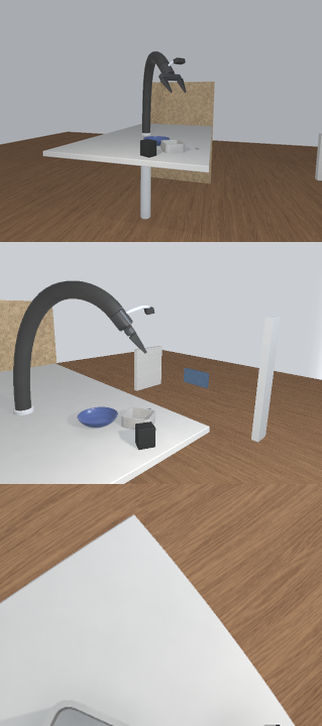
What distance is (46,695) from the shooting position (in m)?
0.463

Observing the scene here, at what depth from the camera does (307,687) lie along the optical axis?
1.307 meters

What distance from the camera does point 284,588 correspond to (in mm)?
1387

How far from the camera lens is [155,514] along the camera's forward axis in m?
1.378

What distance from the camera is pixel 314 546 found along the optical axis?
145.5cm
